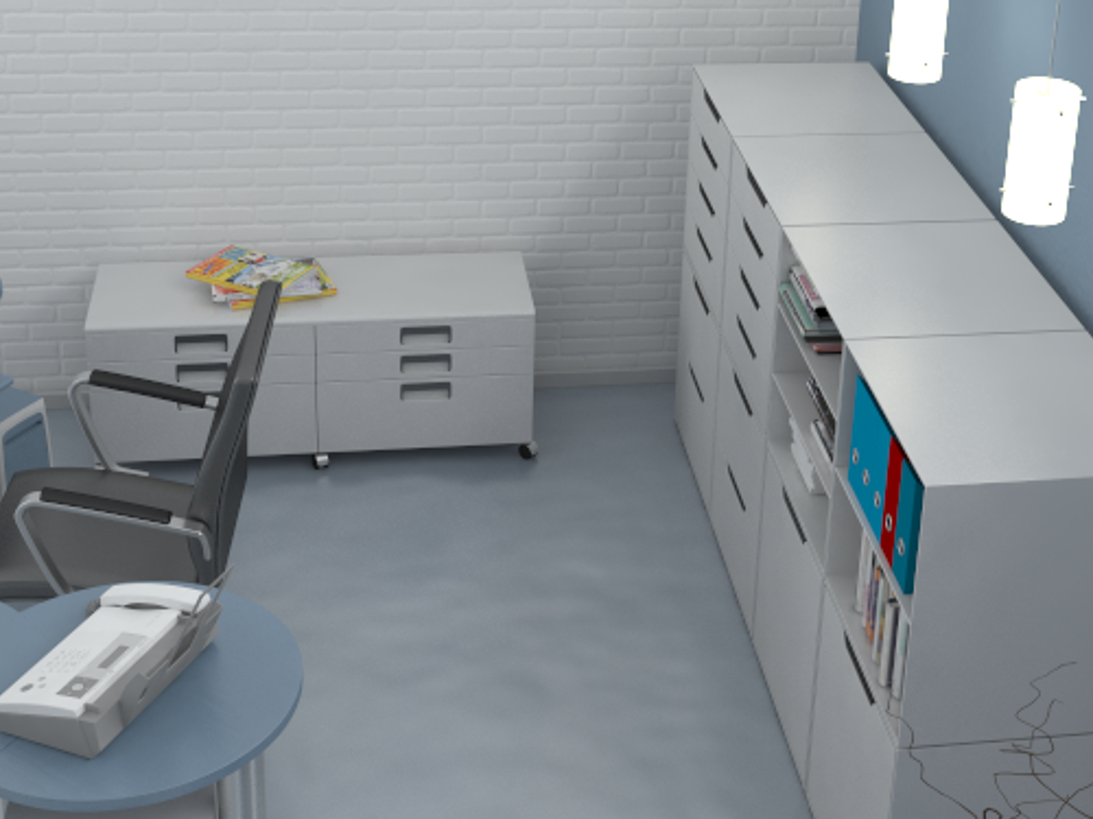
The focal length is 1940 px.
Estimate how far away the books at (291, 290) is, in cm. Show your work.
Edge pixels: (214, 295), (331, 279)
Physical span ~ 34.0 cm
Apparent span = sqrt((331 - 214)**2 + (295 - 279)**2) = 118 px
Distance = focal length * physical span / apparent span = 1940 * 34.0 / 118 = 559.0 cm
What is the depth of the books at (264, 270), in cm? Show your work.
Edge pixels: (212, 292), (330, 278)
Physical span ~ 33.7 cm
Apparent span = sqrt((330 - 212)**2 + (292 - 278)**2) = 119 px
Distance = focal length * physical span / apparent span = 1940 * 33.7 / 119 = 549.4 cm
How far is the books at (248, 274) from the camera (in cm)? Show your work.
Edge pixels: (188, 269), (333, 292)
Physical span ~ 41.8 cm
Apparent span = sqrt((333 - 188)**2 + (292 - 269)**2) = 147 px
Distance = focal length * physical span / apparent span = 1940 * 41.8 / 147 = 551.6 cm
